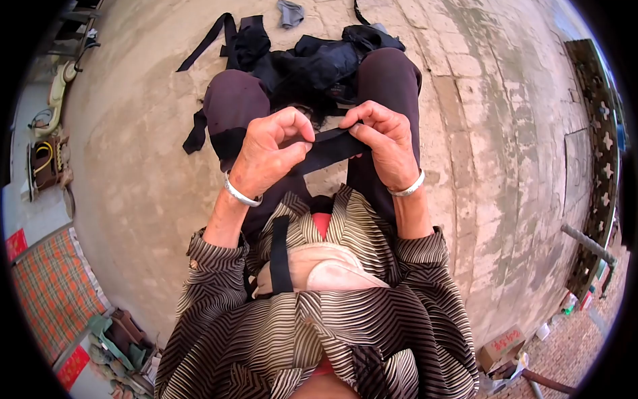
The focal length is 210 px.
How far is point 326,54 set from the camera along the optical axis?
517mm

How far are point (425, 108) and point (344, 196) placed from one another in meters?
0.606

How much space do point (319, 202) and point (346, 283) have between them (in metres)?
0.178

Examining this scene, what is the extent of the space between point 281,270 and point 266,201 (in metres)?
0.133

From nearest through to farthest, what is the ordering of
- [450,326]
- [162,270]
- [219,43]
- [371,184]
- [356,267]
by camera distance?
[450,326] → [356,267] → [371,184] → [219,43] → [162,270]

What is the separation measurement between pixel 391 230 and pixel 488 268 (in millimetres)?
1080

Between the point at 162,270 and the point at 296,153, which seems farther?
the point at 162,270

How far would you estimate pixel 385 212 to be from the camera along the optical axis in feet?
1.163

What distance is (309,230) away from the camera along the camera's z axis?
330mm

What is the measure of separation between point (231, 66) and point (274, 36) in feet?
0.698

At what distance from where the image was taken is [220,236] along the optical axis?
0.835ft

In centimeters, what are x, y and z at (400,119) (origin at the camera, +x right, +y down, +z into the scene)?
(9.9, -9.7, 22.4)

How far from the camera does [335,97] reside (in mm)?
633

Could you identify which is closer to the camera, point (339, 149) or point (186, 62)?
point (339, 149)

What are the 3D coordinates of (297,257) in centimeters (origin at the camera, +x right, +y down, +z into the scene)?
(-3.4, 9.2, 31.9)

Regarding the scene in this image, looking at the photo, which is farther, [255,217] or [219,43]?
[219,43]

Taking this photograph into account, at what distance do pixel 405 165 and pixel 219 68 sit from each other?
0.862m

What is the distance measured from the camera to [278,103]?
64.8 centimetres

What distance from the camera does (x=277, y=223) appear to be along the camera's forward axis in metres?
0.366

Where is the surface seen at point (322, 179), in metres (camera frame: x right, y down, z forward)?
(0.015, -0.076, 0.791)

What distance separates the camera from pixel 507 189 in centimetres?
74.7

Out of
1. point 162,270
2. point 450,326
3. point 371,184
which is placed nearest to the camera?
point 450,326

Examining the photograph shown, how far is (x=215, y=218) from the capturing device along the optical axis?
0.241 m
